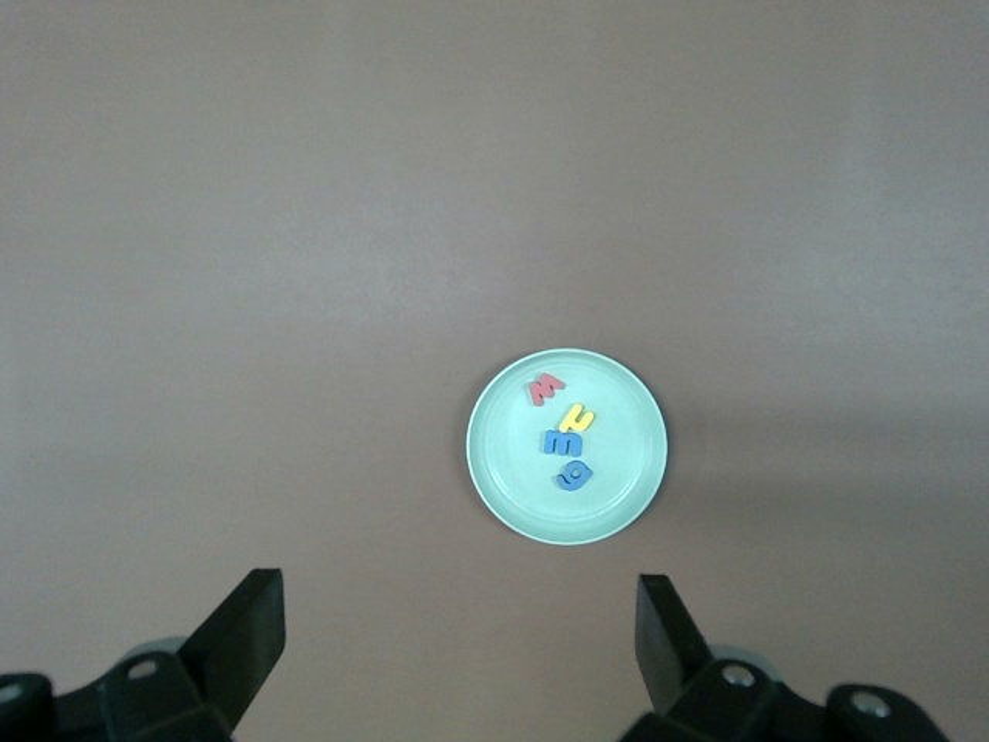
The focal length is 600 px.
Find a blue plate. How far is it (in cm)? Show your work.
Position in the image: (567, 472)
Edge pixels: (467, 447), (666, 447)
Apparent size = 666 - 467 = 199 px
Actual size ~ 20.0 cm
Depth = focal length * actual size / apparent size = 600 * 20.0 / 199 = 60.3 cm
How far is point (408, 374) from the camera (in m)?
0.634
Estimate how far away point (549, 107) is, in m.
0.598
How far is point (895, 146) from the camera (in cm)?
57.3
